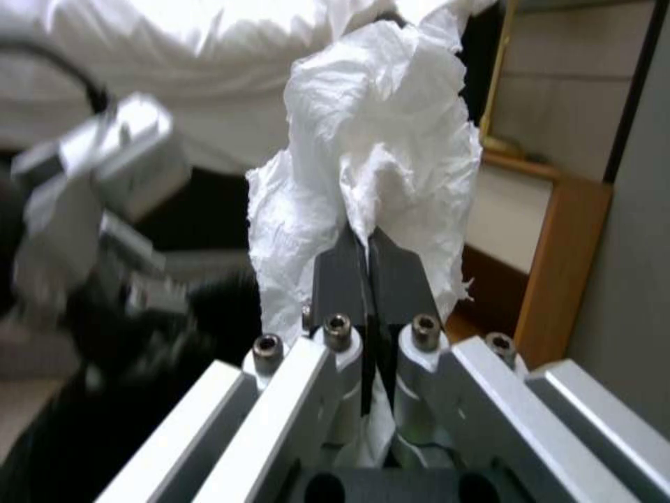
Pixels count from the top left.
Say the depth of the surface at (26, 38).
About 42.7 centimetres.

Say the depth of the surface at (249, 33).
About 60.2 centimetres.

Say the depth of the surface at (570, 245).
About 72.0 centimetres.

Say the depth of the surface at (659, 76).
About 74.1 centimetres.

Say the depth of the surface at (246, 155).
About 68.3 centimetres.

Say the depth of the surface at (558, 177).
About 62.3 centimetres.

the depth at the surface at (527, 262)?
That's 68.3 centimetres.

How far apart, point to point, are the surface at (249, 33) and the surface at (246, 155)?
I'd say 16.9 centimetres.

